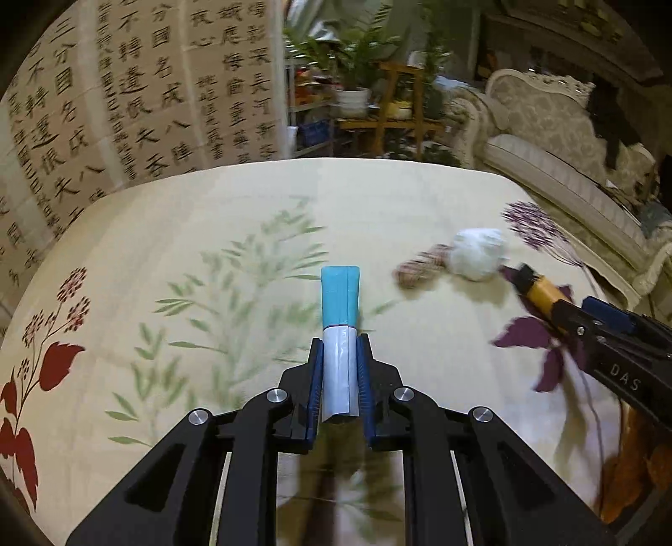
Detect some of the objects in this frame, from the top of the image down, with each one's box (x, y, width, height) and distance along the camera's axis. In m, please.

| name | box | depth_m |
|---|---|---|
| white flower pot | [336, 88, 33, 30] | 0.897 |
| blue basket | [300, 119, 30, 28] | 1.187 |
| white cotton ball | [447, 228, 60, 53] | 0.165 |
| brown patterned object | [394, 244, 57, 45] | 0.171 |

